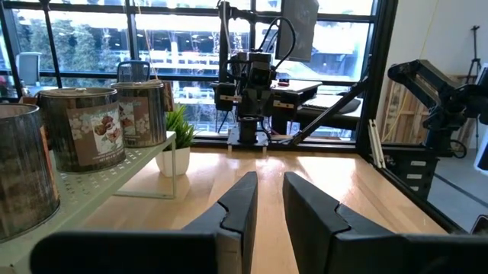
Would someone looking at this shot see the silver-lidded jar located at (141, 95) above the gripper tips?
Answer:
yes
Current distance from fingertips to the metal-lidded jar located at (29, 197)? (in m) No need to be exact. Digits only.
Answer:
0.19
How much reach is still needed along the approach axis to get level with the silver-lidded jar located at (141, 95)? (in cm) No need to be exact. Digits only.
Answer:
26
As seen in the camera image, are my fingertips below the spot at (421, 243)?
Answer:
no
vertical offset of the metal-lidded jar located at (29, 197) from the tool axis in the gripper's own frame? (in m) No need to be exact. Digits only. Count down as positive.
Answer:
0.05
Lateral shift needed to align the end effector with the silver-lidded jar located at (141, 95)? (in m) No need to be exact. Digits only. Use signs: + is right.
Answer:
-0.16
